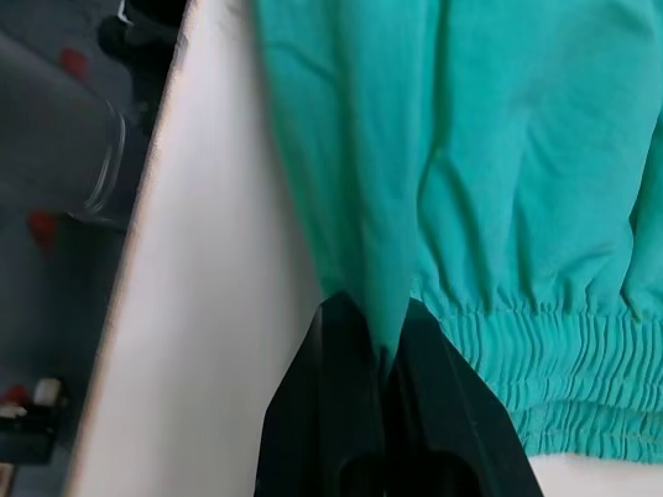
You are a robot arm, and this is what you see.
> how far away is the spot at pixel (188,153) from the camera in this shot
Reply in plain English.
In this image, the depth of the spot at pixel (188,153) is roughly 111 millimeters.
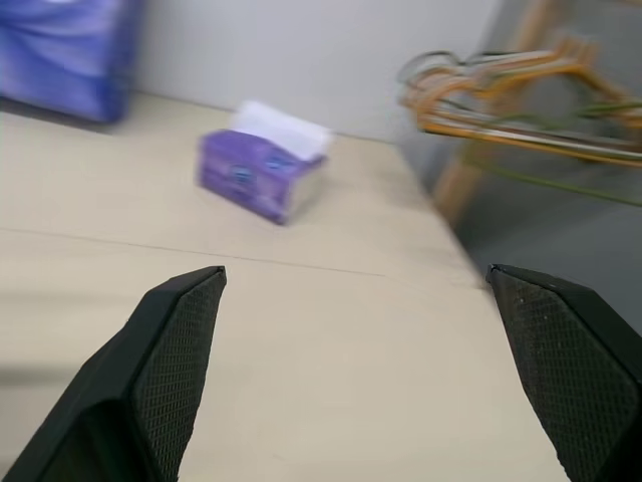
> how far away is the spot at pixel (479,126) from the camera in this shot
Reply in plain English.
In this image, the depth of the spot at pixel (479,126) is roughly 460 millimeters.
